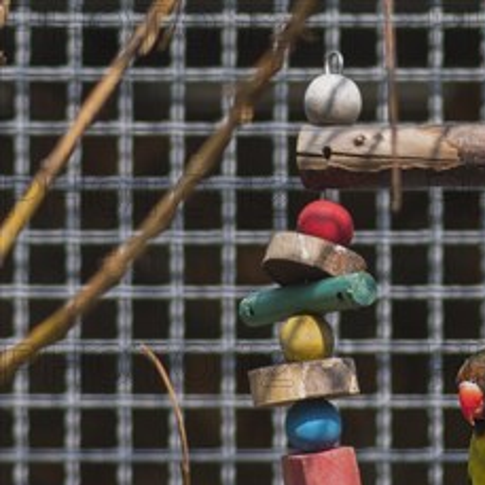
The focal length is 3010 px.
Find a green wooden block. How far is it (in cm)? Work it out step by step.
Pixel: (308, 299)
Endpoints: (240, 312), (373, 286)
Span in pixels = sqrt((373 - 240)**2 + (312 - 286)**2) = 136 px
True span ~ 5.6 cm
Depth = focal length * true span / span in pixels = 3010 * 5.6 / 136 = 123.9 cm
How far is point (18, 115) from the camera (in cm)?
158.6
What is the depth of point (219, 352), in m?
1.570
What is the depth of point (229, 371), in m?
1.588
